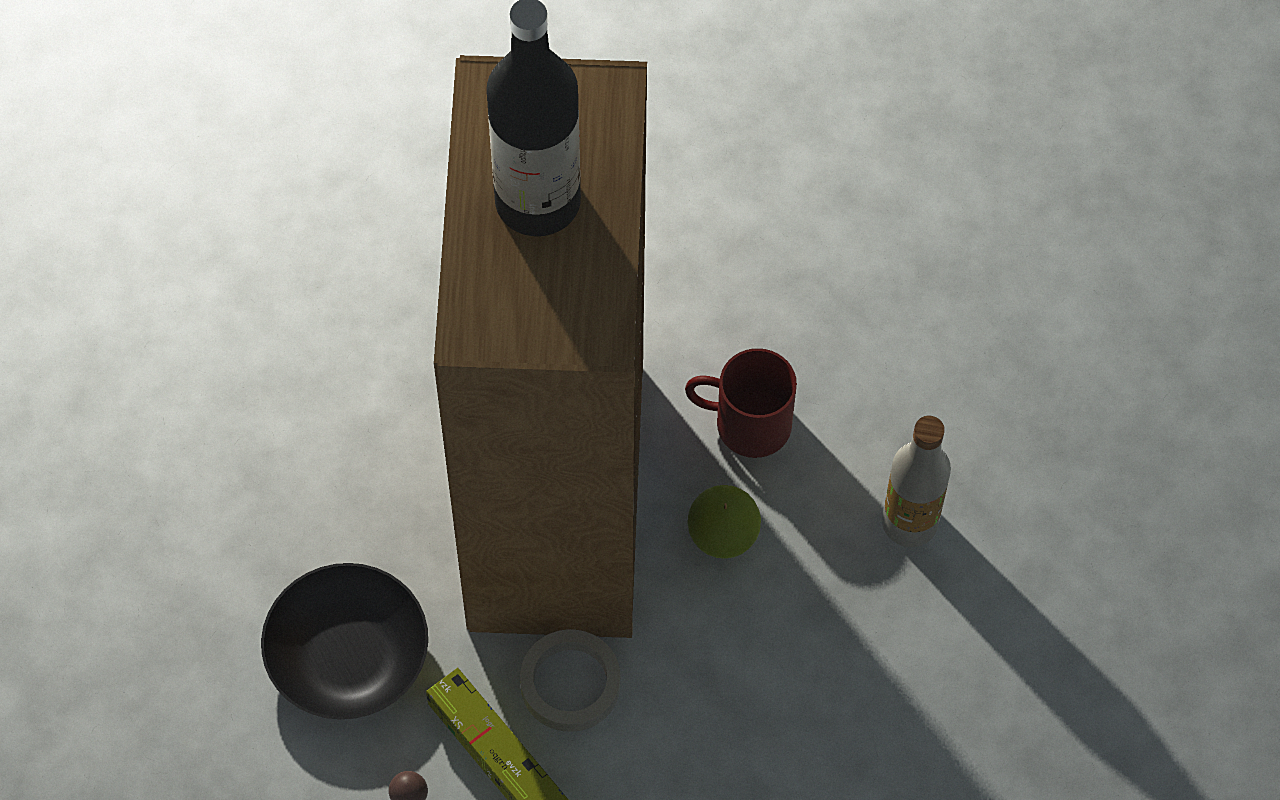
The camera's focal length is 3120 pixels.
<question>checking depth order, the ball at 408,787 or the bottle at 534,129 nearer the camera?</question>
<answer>The bottle.</answer>
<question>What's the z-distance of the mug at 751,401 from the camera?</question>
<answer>3.37 metres.</answer>
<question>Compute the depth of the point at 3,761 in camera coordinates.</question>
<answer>3.19 metres.</answer>
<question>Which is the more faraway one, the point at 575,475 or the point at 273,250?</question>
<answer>The point at 273,250.</answer>
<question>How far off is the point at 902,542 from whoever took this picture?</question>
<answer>3.29 metres.</answer>
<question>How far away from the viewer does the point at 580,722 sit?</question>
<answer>3.19 metres.</answer>
